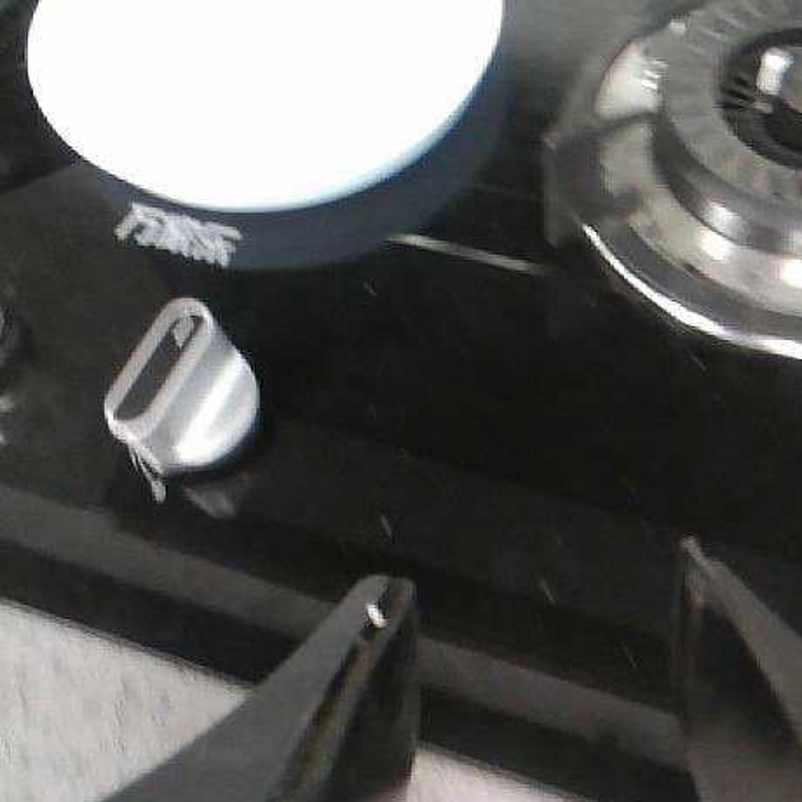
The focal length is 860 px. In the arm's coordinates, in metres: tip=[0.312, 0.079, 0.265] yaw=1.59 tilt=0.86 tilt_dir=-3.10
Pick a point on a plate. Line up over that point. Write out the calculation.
Plate: pixel (258, 96)
Going straight down, the gripper lands at: (566, 757)
Error right in the picture ≈ -0.113 m
Error up in the picture ≈ 0.247 m
Picture right, in the arm's axes = (cos(yaw), sin(yaw)) = (cos(1.59), sin(1.59)) = (-0.019, 1.000)
Picture up, in the arm's axes = (-sin(yaw), cos(yaw)) = (-1.000, -0.019)
Move = error right × picture right + error up × picture up = -0.113 × (-0.019, 1.000) + 0.247 × (-1.000, -0.019) = (-0.245, -0.118) m
Goal = tip + move = (0.312, 0.079) + (-0.245, -0.118) = (0.067, -0.039) m
Distance to move = √((-0.245)² + (-0.118)²) = 0.272 m
Lined up before the move (within 0.02 m)? 0.272 ≥ 0.02, so no
